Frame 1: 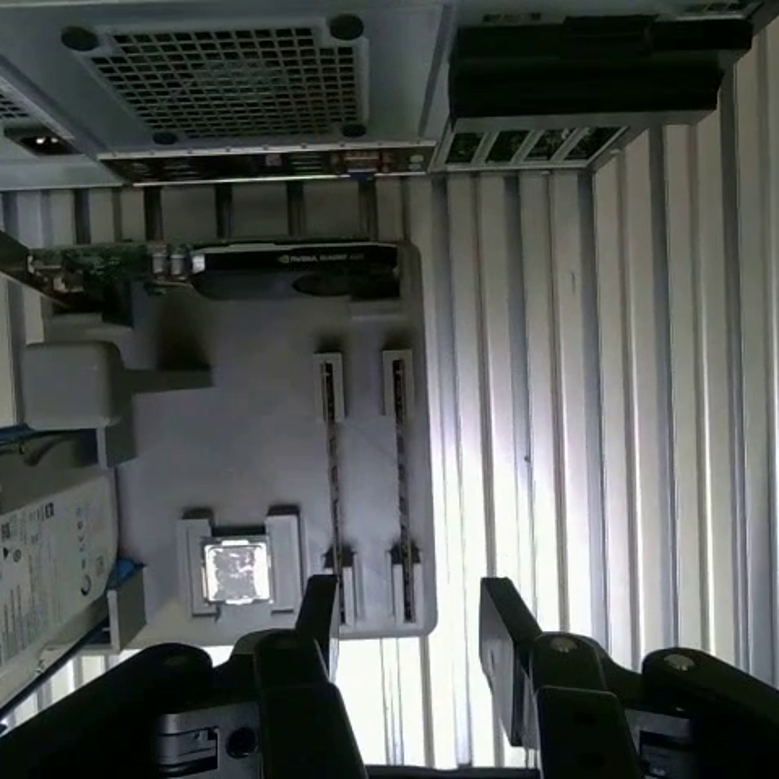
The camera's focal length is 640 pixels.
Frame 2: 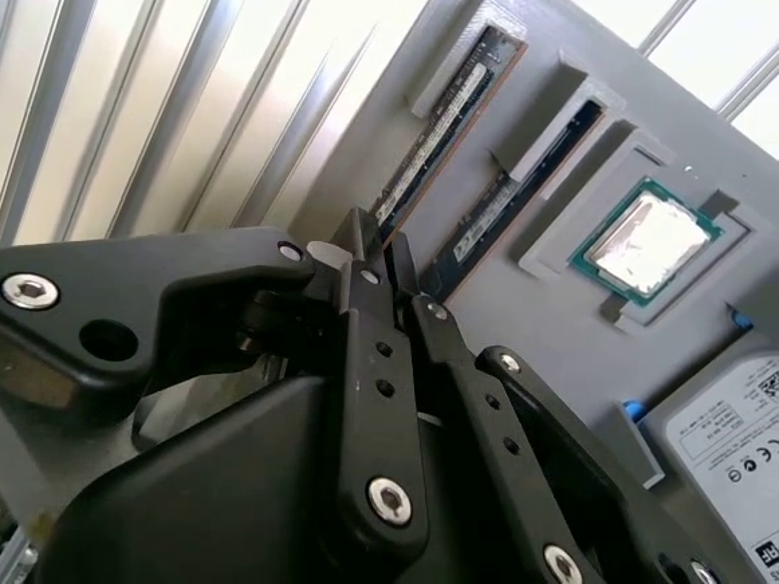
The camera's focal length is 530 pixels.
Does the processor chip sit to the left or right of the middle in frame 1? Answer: Left
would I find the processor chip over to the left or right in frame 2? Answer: Right
